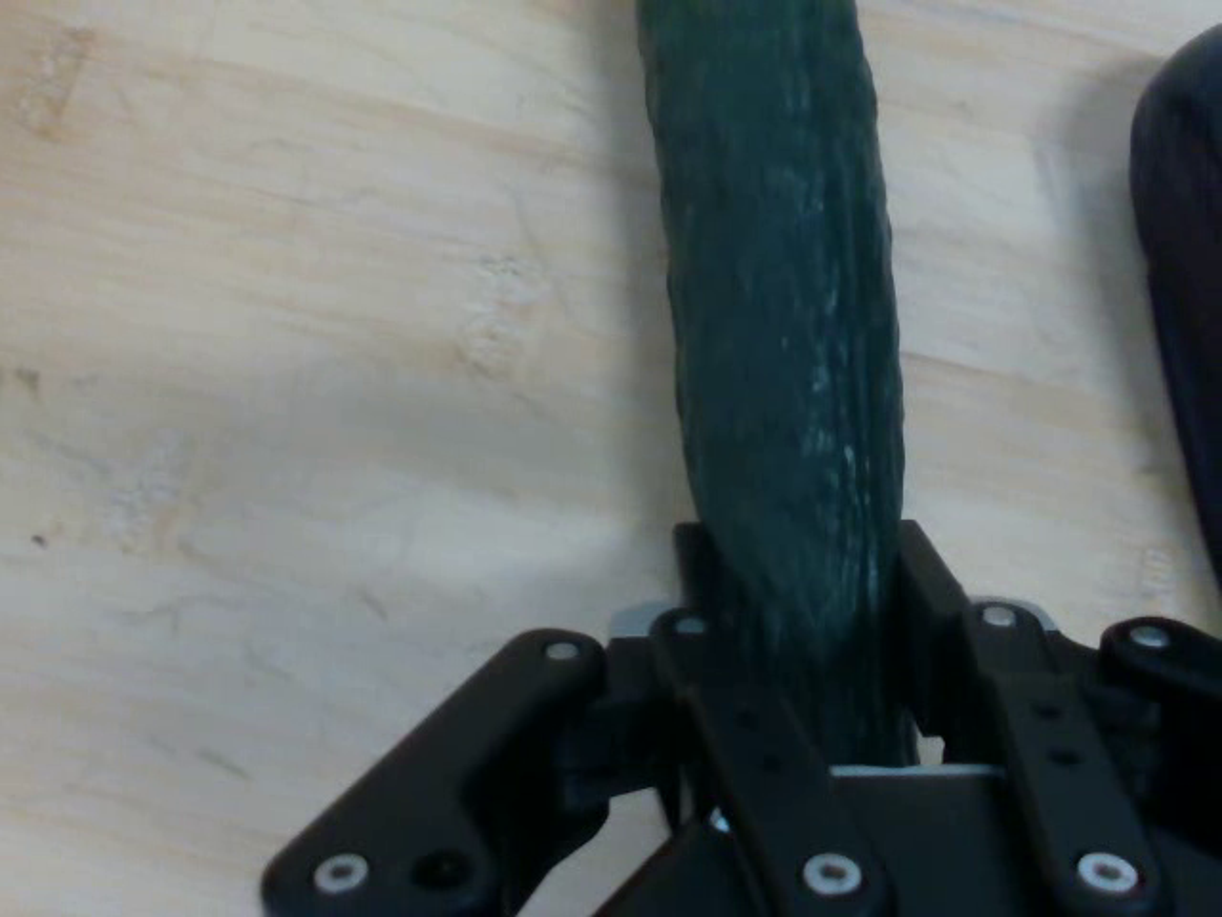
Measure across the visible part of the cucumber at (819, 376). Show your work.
True span ≈ 3.6 cm
Edges: (676, 392), (900, 368)
Span in the image = sqrt((900 - 676)^2 + (392 - 368)^2) = 225 px
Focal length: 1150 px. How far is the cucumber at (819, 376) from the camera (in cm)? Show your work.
Depth = focal length * true span / span in the image = 1150 * 3.6 / 225 = 18.4 cm
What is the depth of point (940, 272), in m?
0.225
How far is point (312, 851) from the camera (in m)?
0.106
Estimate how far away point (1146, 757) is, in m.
0.144
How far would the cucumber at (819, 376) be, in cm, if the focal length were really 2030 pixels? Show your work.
Depth = focal length * true span / span in the image = 2030 * 3.6 / 225 = 32.5 cm
